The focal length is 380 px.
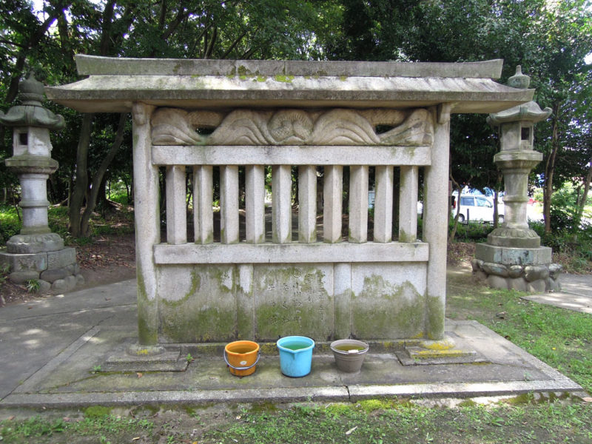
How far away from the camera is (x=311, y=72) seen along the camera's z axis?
3.59 metres

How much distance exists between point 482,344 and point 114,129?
13545mm

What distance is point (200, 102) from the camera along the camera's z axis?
3.48 m

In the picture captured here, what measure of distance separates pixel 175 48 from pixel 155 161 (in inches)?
280

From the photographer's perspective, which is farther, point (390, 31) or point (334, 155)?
point (390, 31)

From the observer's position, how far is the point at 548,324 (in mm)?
4926

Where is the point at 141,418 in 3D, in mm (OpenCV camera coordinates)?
(-1154, 1469, 2832)

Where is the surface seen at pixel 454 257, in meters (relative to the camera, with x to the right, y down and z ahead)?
(4.05, 0.92, 9.66)

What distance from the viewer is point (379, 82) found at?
3.54m

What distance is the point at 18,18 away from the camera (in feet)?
26.0

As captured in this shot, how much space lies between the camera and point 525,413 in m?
2.91

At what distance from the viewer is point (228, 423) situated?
9.11ft

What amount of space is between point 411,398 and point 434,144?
7.62ft

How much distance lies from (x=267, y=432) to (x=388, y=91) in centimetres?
292

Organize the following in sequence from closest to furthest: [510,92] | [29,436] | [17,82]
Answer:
[29,436], [510,92], [17,82]

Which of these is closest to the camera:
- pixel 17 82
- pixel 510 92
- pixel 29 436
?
pixel 29 436

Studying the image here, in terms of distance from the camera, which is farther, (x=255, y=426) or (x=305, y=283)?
(x=305, y=283)

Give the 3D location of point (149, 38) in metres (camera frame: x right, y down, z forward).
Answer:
(-3.23, -4.03, 8.33)

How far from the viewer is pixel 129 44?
8.66 m

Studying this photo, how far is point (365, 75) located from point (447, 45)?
23.7 feet

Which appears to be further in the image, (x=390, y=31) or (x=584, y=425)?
(x=390, y=31)

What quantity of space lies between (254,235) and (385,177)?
1418mm

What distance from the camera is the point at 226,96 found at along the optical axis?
333 centimetres
